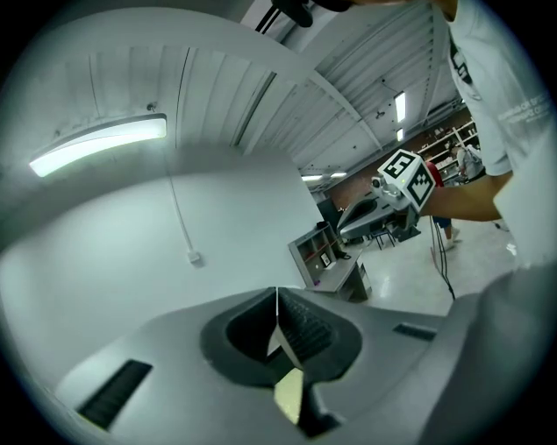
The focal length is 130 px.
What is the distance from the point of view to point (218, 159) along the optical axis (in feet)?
4.736

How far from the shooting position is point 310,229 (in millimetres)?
1917

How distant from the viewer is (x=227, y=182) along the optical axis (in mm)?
1414

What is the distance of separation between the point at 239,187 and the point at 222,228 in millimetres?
536

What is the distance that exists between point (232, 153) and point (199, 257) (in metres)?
1.346

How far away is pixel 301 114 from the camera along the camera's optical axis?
1602 mm

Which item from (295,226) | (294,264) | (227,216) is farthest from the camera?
(295,226)

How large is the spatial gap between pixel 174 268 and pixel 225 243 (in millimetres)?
492

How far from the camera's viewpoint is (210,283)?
1.000 metres

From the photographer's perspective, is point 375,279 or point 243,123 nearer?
point 243,123

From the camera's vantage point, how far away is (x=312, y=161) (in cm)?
340.0

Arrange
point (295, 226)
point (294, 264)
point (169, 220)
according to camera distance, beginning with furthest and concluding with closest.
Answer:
point (295, 226)
point (294, 264)
point (169, 220)

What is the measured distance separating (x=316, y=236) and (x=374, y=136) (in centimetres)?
341.9

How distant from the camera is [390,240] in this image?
2584 millimetres

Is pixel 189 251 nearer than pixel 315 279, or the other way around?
pixel 189 251

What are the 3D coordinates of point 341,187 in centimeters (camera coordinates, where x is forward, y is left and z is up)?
(499.0, -256.5, 144.7)

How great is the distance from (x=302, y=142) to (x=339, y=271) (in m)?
2.349

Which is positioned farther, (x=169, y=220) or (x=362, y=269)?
(x=362, y=269)

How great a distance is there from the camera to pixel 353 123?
2.198 m

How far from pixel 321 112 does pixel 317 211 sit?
162.3 cm

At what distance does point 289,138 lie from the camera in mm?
2099

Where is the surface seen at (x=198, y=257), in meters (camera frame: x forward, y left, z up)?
(0.993, 0.668, -0.299)

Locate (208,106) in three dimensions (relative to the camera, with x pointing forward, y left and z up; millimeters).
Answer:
(945, 680, 1131)
